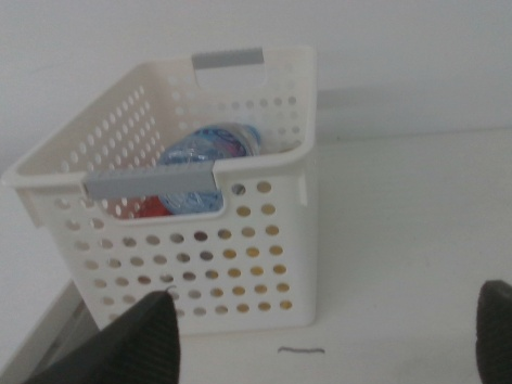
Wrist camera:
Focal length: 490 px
Question: Is the target, the white basket at [199, 276], left or right of where the fingers are?
Answer: left

Question: Tell me the distance from the viewpoint to the white basket at [199, 276]. Answer in mm. Number only.
Answer: 329

